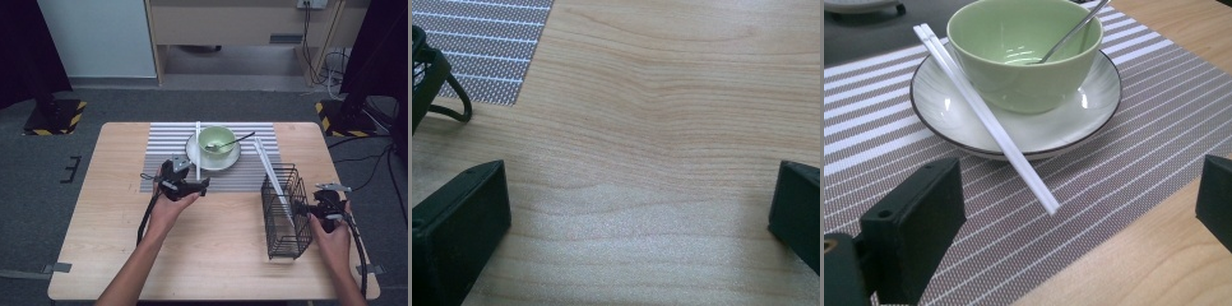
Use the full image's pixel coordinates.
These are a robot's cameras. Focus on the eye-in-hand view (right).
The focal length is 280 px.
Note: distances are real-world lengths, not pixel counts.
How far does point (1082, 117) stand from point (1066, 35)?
0.072 metres

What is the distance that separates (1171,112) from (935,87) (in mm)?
222

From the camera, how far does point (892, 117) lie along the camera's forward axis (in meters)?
0.260

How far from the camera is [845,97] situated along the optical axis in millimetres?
280

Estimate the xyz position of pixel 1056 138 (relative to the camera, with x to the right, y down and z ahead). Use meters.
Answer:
(0.024, -0.012, 0.227)

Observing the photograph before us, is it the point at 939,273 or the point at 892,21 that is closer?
the point at 939,273

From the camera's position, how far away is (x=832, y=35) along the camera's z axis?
4.970ft

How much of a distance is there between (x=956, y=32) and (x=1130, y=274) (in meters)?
0.218

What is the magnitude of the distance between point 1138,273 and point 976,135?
157mm

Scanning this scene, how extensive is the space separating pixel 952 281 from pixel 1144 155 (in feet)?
0.559

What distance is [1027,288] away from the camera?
6.45 inches

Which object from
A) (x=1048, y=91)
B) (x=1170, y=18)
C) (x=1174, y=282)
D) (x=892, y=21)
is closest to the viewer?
(x=1174, y=282)

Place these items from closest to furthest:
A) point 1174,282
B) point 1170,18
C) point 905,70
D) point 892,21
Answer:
point 1174,282
point 905,70
point 1170,18
point 892,21

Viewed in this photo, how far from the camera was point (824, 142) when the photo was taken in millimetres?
244

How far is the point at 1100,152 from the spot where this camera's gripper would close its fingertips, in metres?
0.122

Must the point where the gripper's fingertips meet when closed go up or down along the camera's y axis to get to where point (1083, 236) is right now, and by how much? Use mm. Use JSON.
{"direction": "down", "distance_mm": 48}

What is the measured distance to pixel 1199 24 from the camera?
368 millimetres

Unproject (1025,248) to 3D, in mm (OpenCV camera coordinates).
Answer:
(-2, 61, 179)

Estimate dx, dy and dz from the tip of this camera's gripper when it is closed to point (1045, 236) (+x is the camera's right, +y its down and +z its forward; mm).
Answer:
(-8, 48, 71)

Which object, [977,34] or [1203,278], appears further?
[977,34]

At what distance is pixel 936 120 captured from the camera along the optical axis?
229 millimetres

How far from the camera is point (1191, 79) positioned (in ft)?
0.945

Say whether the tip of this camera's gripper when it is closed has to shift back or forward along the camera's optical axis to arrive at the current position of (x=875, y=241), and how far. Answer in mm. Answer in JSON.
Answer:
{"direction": "back", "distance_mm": 48}

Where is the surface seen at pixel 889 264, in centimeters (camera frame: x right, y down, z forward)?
(-3.1, 2.5, 6.5)

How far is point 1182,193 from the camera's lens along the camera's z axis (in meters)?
0.200

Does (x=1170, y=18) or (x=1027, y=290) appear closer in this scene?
(x=1027, y=290)

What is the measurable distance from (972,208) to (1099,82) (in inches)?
6.42
